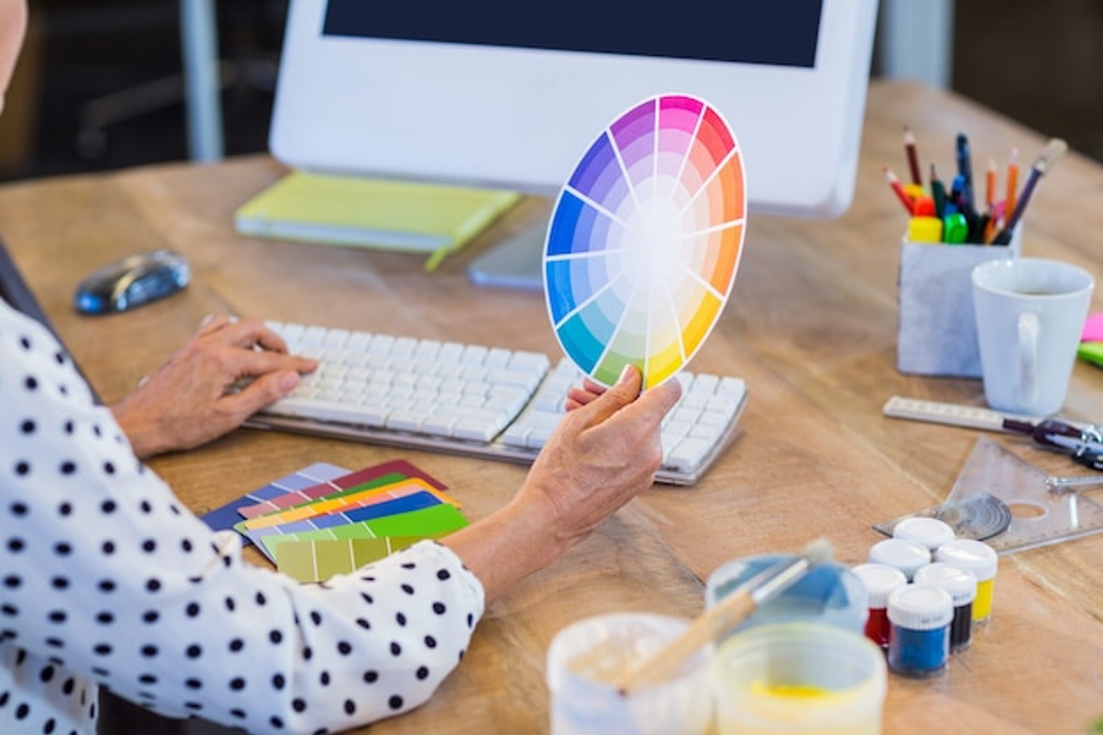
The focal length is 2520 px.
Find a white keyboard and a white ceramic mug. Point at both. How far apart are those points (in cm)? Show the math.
White keyboard: at (473, 400), depth ~ 180.2 cm
White ceramic mug: at (1029, 330), depth ~ 174.5 cm
Offset in the image plane ~ 39.0 cm
Depth offset = 180.2 - 174.5 = 5.7 cm
Straight-line distance = sqrt(offset in the image plane**2 + depth offset**2) = sqrt(39.0**2 + 5.7**2) = 39.4 cm
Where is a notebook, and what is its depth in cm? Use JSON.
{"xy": [372, 214], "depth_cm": 220.7}
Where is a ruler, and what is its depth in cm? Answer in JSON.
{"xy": [952, 413], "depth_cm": 178.9}
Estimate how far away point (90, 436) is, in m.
1.429
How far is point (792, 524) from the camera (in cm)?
165.1
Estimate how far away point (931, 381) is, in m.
1.852
